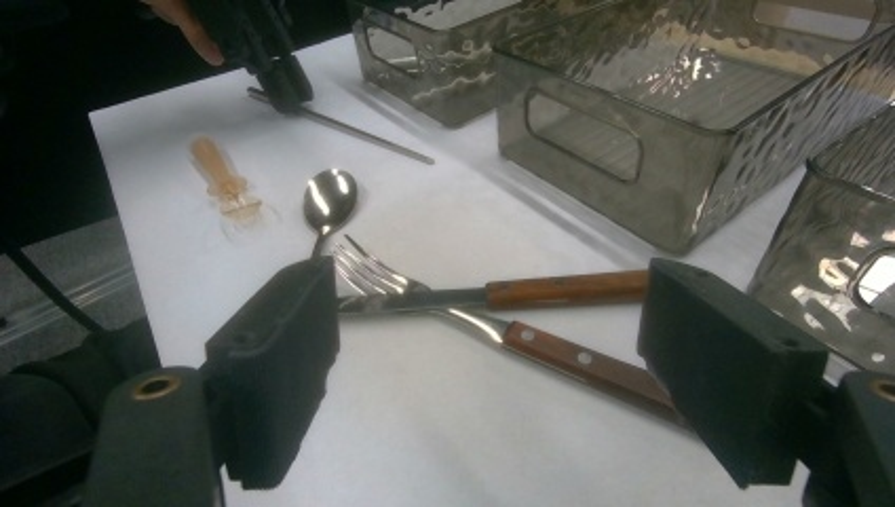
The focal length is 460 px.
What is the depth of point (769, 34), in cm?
38.1
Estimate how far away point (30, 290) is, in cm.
118.8
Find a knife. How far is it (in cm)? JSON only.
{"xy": [600, 288], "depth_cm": 22.4}
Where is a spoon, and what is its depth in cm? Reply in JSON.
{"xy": [330, 195], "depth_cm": 30.0}
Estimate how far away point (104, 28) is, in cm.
98.3
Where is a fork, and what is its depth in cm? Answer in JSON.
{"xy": [594, 368], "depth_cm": 19.3}
